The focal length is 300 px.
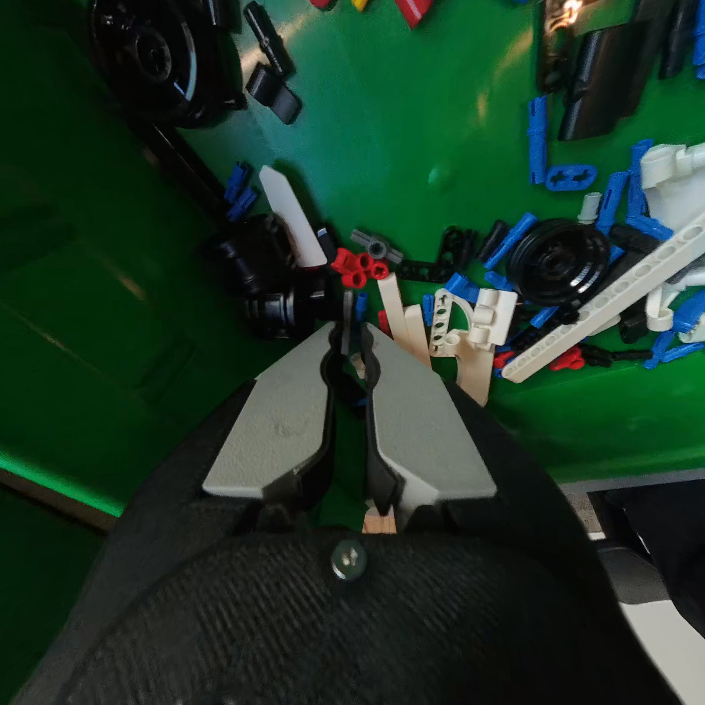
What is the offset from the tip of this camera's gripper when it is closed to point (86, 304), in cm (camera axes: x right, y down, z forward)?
(-7.1, 0.2, -7.3)

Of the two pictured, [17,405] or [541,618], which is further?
[17,405]

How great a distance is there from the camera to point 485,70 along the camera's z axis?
89 millimetres

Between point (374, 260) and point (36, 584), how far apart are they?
0.737 ft

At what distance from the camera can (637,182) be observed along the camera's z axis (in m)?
0.100

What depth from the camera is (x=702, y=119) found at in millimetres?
92

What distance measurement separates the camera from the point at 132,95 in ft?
0.286

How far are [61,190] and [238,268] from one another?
0.048 metres

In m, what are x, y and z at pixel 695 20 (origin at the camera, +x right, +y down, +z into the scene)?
(0.089, -0.086, 0.077)

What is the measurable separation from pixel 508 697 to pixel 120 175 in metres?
0.149

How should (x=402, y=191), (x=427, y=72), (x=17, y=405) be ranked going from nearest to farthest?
1. (x=17, y=405)
2. (x=427, y=72)
3. (x=402, y=191)

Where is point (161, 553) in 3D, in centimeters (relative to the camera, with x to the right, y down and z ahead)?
(-3.5, 3.7, 5.4)

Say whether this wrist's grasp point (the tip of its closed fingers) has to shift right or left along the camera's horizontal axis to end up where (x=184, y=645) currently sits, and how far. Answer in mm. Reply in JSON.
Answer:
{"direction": "left", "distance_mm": 23}

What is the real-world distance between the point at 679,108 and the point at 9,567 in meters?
0.317

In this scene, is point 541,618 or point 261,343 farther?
point 261,343

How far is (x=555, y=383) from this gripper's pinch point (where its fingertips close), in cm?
12.2

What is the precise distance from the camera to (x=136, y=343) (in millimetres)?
88

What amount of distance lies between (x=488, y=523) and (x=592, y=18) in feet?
0.433

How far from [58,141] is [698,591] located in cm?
55.1

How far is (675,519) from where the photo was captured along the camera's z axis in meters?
0.317

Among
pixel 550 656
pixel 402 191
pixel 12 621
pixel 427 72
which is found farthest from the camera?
pixel 12 621

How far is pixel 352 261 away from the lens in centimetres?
12.3

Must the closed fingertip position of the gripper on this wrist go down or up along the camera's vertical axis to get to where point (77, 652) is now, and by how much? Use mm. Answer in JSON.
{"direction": "down", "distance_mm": 59}

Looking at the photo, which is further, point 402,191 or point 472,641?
point 402,191

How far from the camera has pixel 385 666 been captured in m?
0.039

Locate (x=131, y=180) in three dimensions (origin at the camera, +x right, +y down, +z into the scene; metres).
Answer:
(-0.074, -0.057, 0.098)

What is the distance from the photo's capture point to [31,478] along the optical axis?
0.065 m
